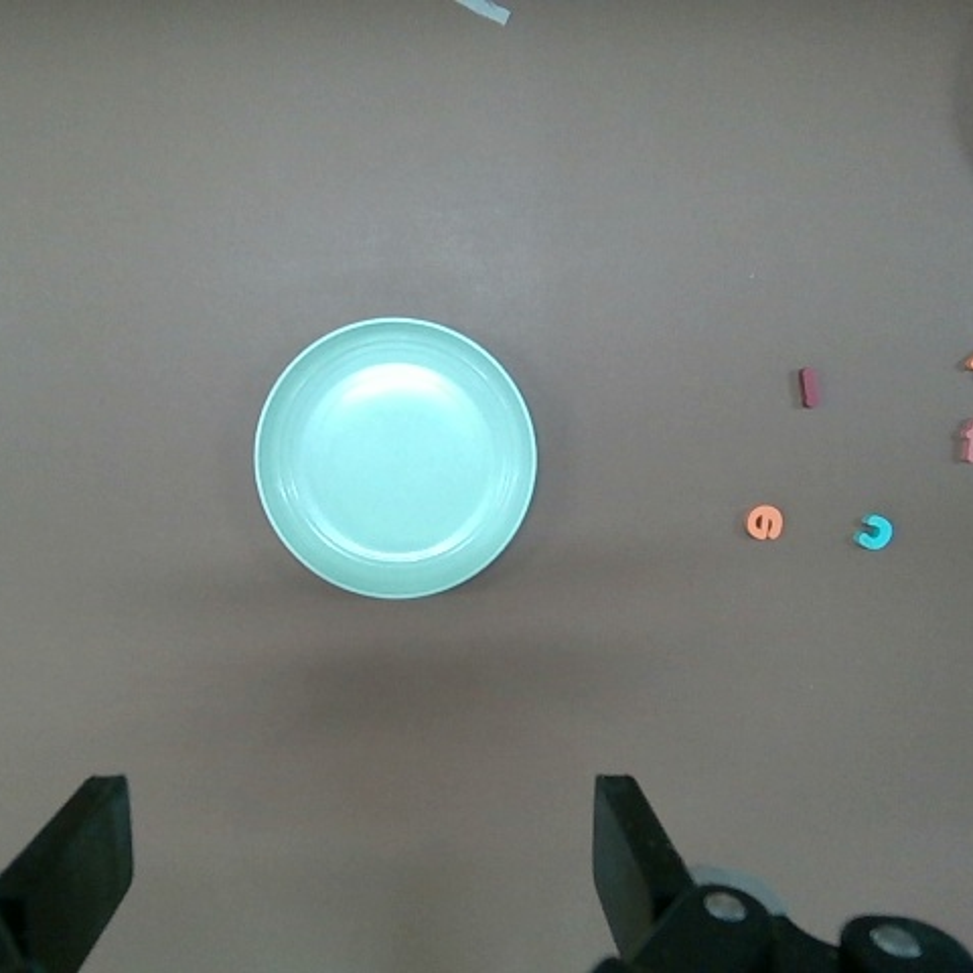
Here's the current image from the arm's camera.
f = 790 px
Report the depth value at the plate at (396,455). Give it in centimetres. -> Roughly 57.4cm.
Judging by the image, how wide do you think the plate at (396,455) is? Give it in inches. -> Roughly 7.8in.
